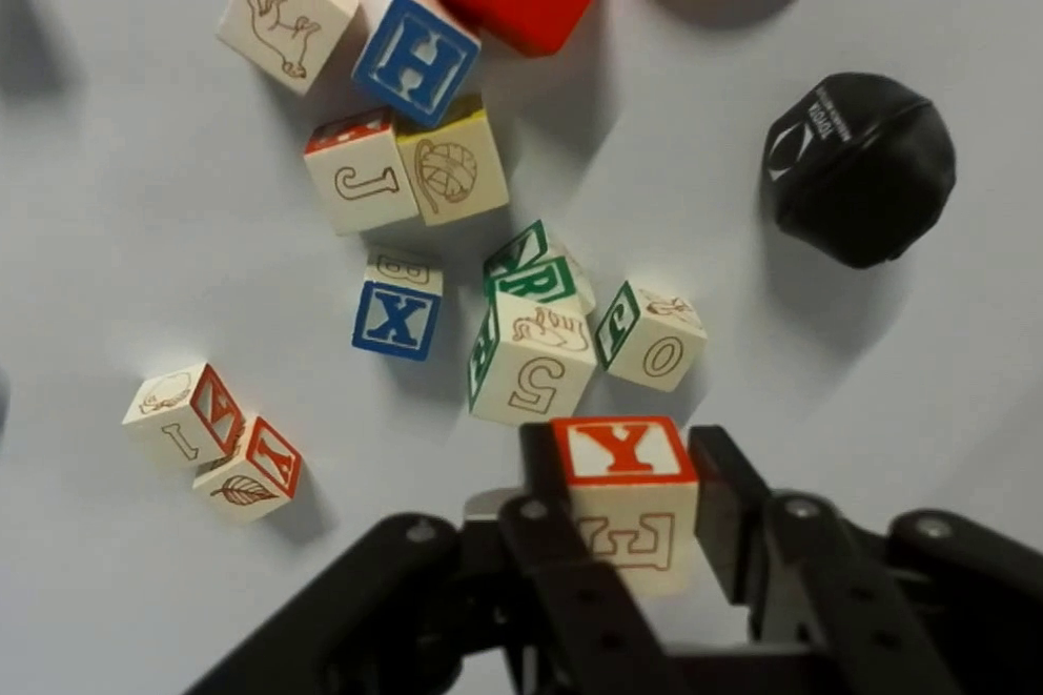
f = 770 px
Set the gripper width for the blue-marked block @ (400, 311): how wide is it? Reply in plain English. About 2.8 centimetres across.
